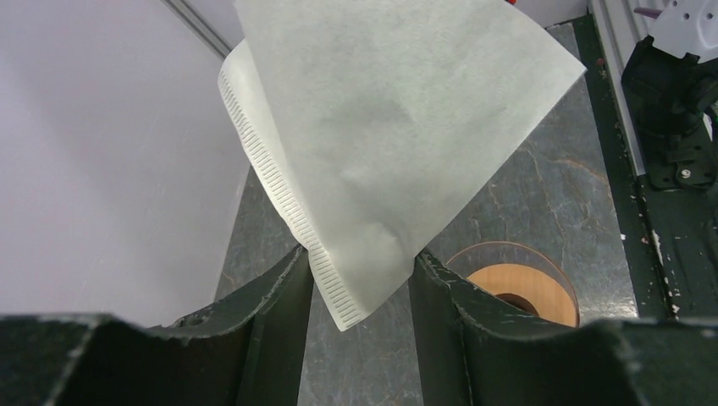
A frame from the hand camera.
- Distance from camera to pixel [179, 284] minus distance to pixel [386, 264]: what is it?
A. 54.9 cm
B. 489.4 cm
C. 113.9 cm
D. 236.1 cm
- A
- Out of pixel [505, 82] and pixel [485, 246], which one is the farther away?
A. pixel [505, 82]
B. pixel [485, 246]
- B
- ok so pixel [407, 301] and pixel [510, 56], which one is further away from the camera in this shot
A. pixel [510, 56]
B. pixel [407, 301]
- B
- Estimate depth: pixel [300, 45].
A. 6.6 cm
B. 1.9 cm
C. 3.5 cm
D. 12.4 cm
- D
- Distance, pixel [485, 246] to pixel [300, 45]?
A. 13.0 cm
B. 6.9 cm
C. 46.5 cm
D. 24.6 cm
- C
- How much distance lies between pixel [179, 284] and pixel [510, 56], point to point?
A. 71.6 cm
B. 130.8 cm
- A
